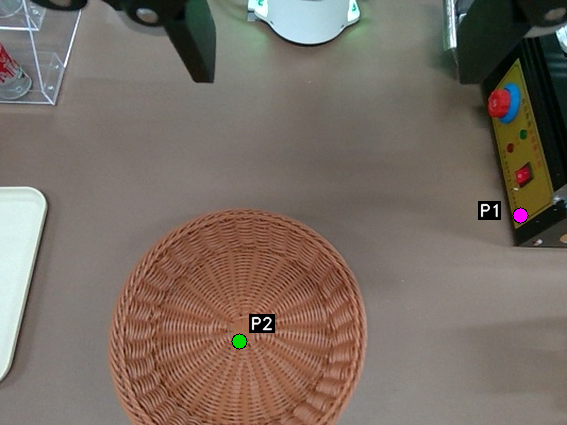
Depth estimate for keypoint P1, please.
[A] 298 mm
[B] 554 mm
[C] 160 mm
B

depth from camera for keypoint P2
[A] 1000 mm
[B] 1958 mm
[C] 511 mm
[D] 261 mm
C

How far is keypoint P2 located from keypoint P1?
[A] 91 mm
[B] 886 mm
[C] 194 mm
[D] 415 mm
D

